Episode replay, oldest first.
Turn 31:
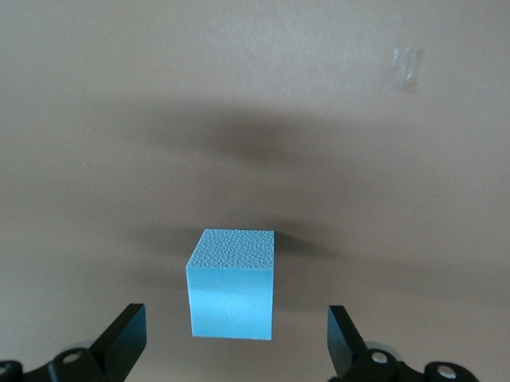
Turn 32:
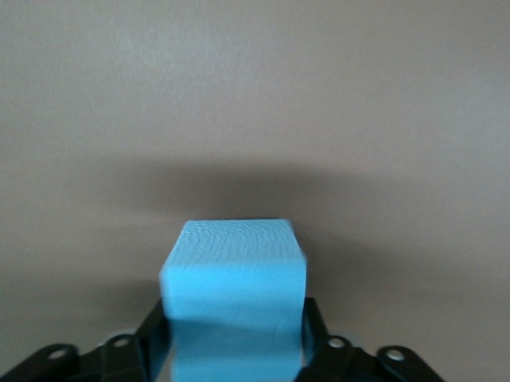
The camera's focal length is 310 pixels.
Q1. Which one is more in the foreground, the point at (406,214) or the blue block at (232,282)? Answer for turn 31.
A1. The blue block at (232,282).

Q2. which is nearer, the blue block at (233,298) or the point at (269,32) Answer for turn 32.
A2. The blue block at (233,298).

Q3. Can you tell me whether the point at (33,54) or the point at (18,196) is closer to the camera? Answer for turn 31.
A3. The point at (33,54).

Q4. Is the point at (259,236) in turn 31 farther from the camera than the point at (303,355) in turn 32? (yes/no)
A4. Yes.

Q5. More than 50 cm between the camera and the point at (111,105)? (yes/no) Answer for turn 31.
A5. No.

